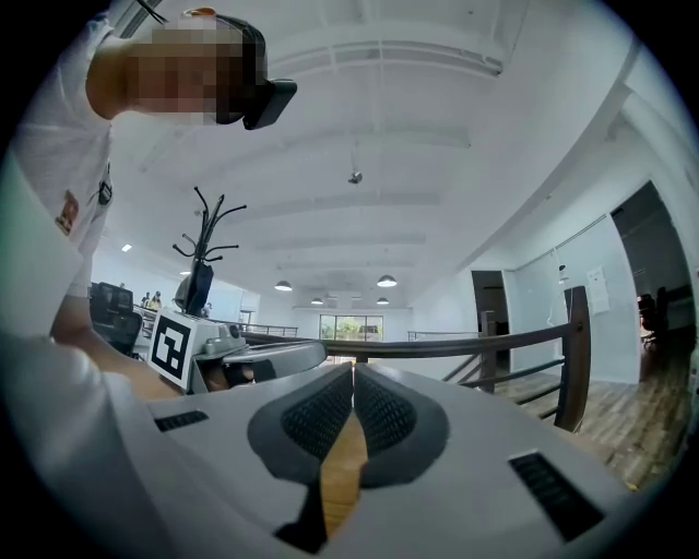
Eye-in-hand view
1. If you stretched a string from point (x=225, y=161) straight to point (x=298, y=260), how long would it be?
approx. 4.31 metres
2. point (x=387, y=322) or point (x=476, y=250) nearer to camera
point (x=476, y=250)
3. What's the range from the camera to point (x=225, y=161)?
approx. 2.46 metres
